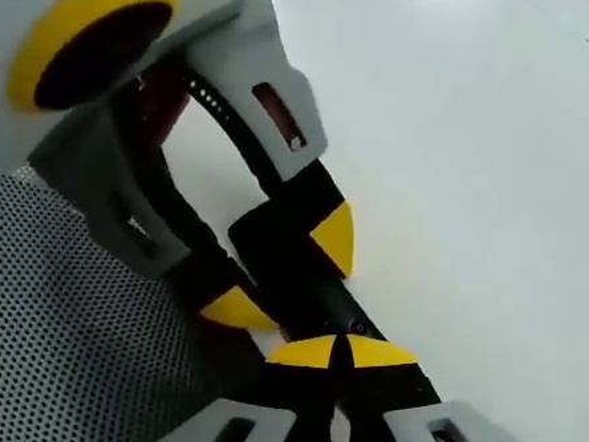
### Is pixel column 336, row 61 located more distant from the camera compared to pixel column 471, row 300?
yes

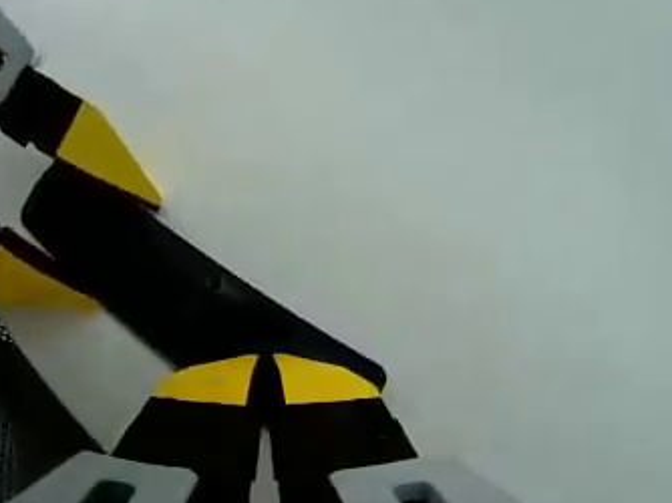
### Is pixel column 145, row 33 located more distant from the camera compared to pixel column 67, row 165?
yes

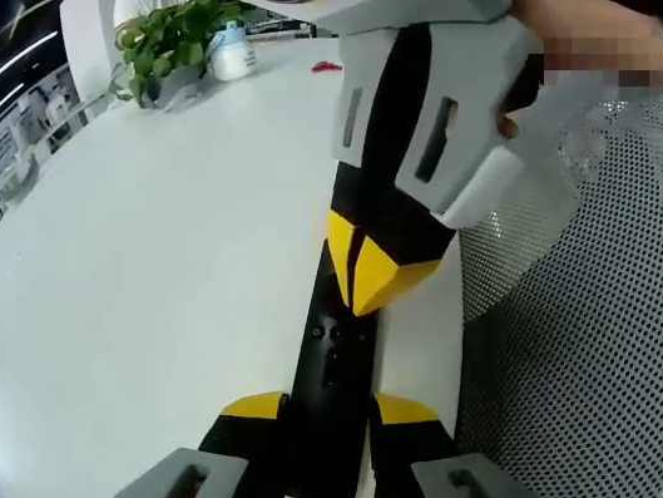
### Is pixel column 143, row 213 located more distant from the camera compared to pixel column 366, row 146?
yes

